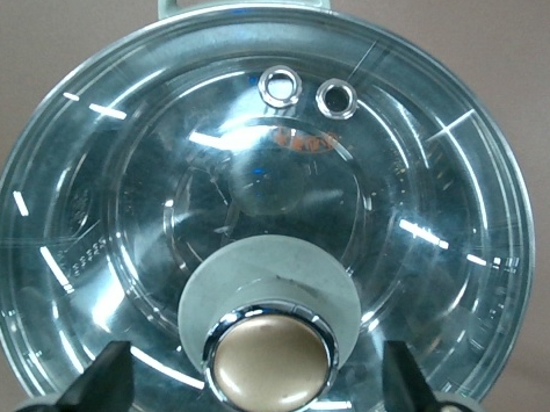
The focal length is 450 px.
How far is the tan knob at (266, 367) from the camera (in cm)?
15.0
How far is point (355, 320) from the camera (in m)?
0.17
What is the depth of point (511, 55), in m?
0.32
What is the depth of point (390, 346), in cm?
14.3
